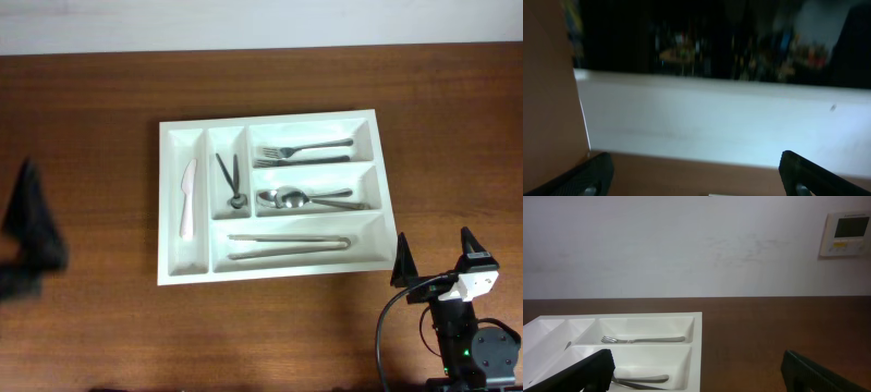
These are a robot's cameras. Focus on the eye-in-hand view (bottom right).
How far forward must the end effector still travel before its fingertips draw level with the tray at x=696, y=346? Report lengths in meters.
0.183
